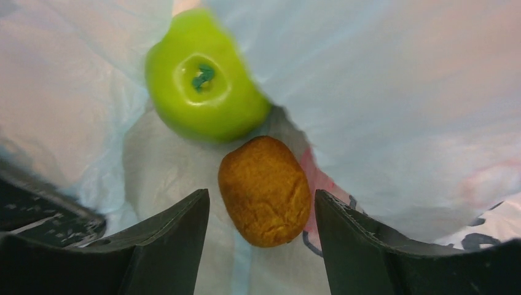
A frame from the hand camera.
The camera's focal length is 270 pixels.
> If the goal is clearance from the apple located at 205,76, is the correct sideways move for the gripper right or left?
right
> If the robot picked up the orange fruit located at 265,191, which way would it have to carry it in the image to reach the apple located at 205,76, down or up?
up
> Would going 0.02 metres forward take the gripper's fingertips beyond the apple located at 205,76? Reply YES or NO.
NO
